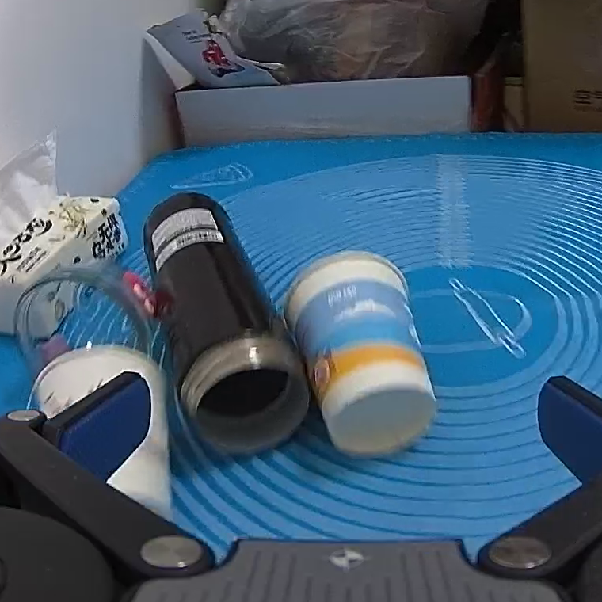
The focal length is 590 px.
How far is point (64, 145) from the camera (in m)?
0.516
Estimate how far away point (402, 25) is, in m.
0.657
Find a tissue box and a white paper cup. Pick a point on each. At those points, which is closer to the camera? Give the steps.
Tissue box: at (81, 231), depth: about 41.1 cm
White paper cup: at (349, 317), depth: about 27.7 cm
Compare the depths: 27.7 < 41.1
Closer to the camera: white paper cup
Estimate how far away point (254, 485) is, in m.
0.258
